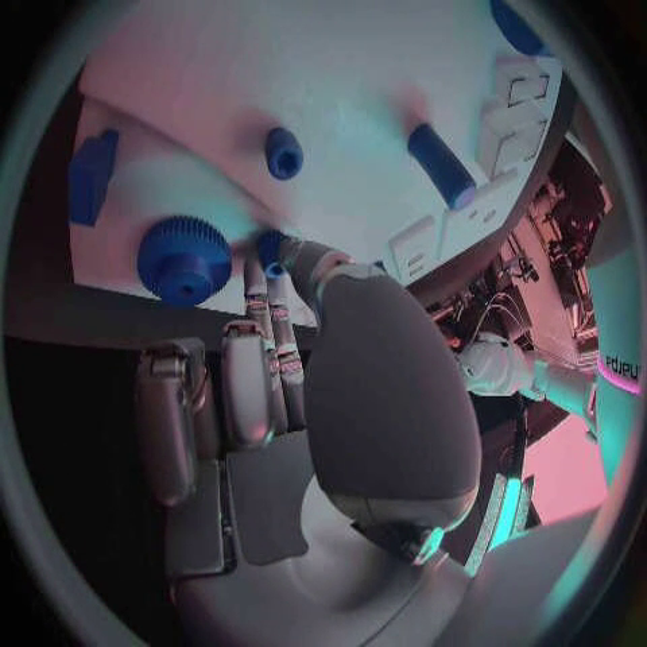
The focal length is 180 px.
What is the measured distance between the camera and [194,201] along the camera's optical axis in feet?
0.235

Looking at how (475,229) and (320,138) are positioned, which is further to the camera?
(475,229)

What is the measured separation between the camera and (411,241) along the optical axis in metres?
0.166

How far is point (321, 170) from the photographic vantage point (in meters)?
0.077

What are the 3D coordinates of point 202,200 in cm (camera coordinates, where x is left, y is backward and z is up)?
(5.8, -7.3, 5.0)

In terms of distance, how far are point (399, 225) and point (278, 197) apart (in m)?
0.116

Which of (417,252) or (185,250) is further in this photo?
(417,252)

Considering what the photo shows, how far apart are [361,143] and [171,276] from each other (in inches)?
4.42

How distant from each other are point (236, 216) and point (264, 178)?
0.031 meters

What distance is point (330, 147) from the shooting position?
0.067 metres

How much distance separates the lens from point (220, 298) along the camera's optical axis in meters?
0.156

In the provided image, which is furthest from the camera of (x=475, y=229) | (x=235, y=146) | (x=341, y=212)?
(x=475, y=229)

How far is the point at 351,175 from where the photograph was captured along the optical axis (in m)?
0.084

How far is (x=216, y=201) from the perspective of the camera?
7.7cm

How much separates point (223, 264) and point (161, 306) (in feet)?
0.282

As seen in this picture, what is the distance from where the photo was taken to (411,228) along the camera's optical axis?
155mm

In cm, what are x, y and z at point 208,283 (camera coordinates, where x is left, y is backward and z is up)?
(6.7, -9.9, 1.9)
